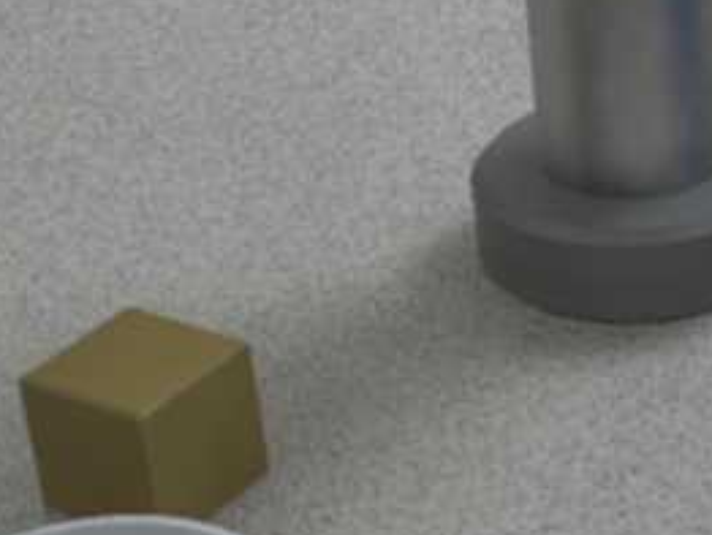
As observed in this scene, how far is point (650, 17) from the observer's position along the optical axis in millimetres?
757

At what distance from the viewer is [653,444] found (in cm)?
72.5

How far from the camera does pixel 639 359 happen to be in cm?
76.7

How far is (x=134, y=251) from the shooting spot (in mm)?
869

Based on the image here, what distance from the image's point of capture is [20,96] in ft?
3.267
